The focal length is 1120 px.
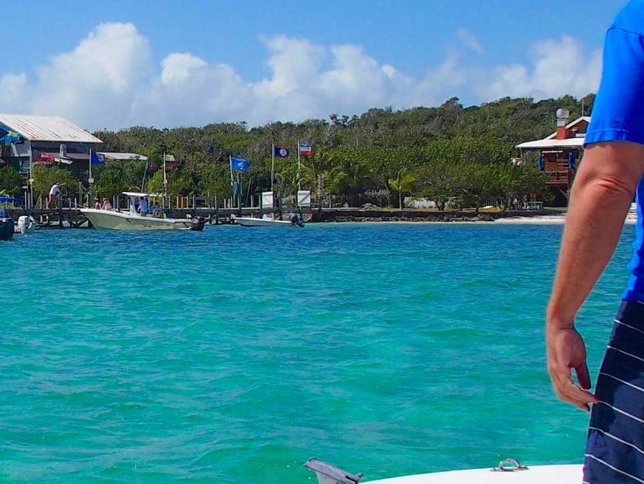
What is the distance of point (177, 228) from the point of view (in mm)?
67211

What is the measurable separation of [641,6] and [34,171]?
260 ft

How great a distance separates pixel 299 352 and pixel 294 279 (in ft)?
47.4

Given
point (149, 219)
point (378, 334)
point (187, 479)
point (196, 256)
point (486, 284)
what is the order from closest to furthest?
1. point (187, 479)
2. point (378, 334)
3. point (486, 284)
4. point (196, 256)
5. point (149, 219)

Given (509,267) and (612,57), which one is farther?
(509,267)

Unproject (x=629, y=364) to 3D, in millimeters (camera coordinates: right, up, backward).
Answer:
(469, -188, -1721)

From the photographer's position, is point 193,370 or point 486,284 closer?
point 193,370

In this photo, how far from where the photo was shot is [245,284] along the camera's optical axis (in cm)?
2483

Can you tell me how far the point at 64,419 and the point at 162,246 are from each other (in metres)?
39.1

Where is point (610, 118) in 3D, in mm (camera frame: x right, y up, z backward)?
(418, 178, -1666)

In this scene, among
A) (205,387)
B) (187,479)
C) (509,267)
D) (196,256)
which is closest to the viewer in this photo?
(187,479)

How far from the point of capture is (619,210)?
5.45ft

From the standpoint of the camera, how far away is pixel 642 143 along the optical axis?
5.46ft

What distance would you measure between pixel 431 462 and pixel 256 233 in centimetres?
5699

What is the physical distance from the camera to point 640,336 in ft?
5.64

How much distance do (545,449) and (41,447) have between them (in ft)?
11.3

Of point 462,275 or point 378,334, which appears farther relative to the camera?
point 462,275

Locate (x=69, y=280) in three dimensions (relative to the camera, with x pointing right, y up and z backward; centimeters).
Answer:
(-607, -93, -2679)

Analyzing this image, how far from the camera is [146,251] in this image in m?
42.7

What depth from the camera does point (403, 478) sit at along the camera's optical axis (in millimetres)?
2614

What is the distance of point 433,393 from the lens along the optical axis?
9644 millimetres

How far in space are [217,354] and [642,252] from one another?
10.5m

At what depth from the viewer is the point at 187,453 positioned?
706cm
